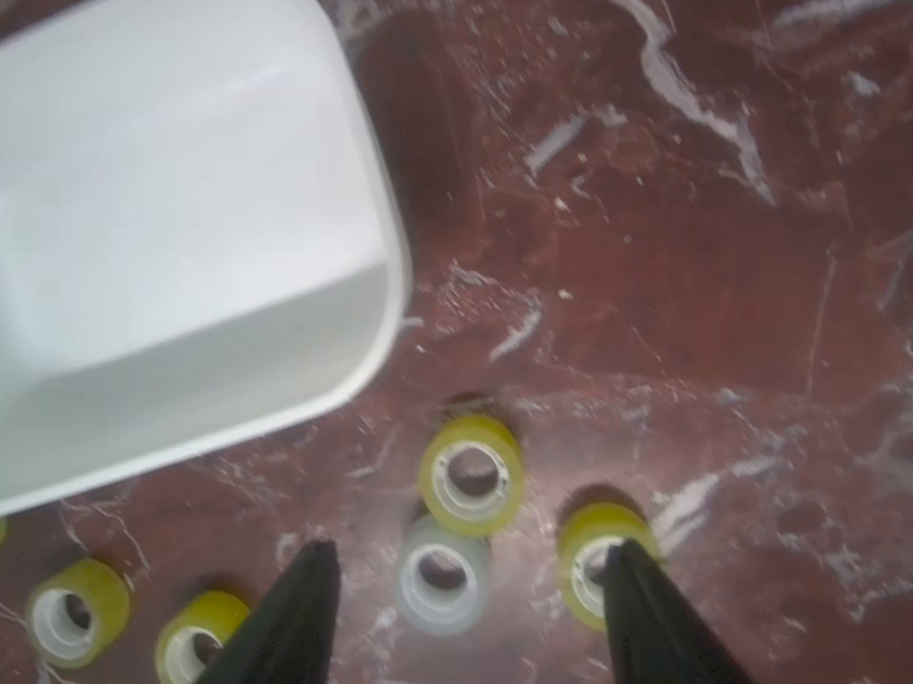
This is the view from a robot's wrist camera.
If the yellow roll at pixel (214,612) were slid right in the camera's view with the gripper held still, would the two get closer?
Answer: Yes.
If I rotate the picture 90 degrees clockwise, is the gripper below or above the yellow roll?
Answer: Below.
